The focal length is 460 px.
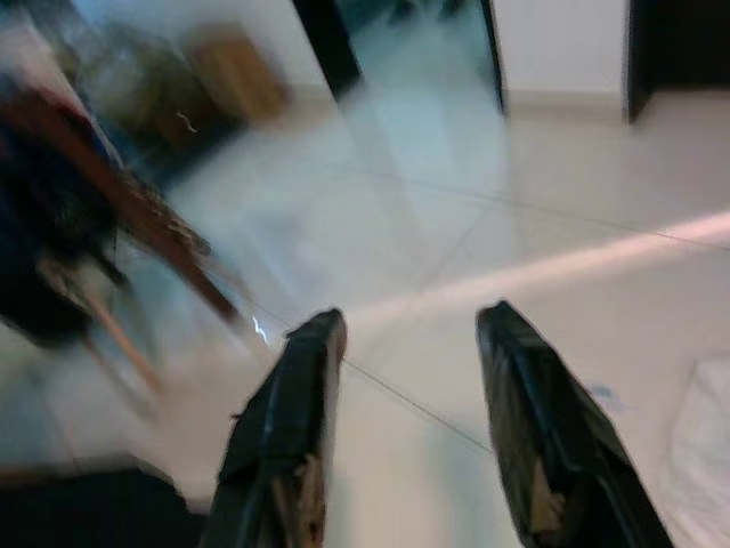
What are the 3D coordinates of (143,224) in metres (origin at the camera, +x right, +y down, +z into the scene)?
(-0.477, -0.099, 0.987)

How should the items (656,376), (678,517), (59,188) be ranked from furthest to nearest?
(59,188)
(656,376)
(678,517)

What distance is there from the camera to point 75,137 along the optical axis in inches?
34.40

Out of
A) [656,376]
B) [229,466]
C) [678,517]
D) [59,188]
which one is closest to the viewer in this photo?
[229,466]

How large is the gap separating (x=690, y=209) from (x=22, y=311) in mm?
1355

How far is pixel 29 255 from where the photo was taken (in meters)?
0.83

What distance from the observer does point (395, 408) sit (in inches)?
35.11

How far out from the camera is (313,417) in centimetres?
6.8

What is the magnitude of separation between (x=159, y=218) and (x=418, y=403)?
683 mm

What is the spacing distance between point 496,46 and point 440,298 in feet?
2.43

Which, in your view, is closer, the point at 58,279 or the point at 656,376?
the point at 656,376

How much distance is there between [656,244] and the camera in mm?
919

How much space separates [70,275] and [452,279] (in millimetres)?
835

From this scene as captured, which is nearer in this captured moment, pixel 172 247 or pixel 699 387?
pixel 699 387

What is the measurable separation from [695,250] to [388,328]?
2.033 ft

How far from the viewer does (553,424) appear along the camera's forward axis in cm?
6.5

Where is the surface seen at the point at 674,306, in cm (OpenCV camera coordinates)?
(55.7, 6.5, 83.4)

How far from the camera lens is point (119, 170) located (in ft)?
3.15

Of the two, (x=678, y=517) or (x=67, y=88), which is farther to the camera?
(x=67, y=88)

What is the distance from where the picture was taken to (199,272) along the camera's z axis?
3.650 ft

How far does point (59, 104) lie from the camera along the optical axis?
932 millimetres

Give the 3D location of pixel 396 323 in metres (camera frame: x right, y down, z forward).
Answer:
(0.067, 0.118, 1.022)

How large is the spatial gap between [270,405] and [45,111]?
1007 millimetres
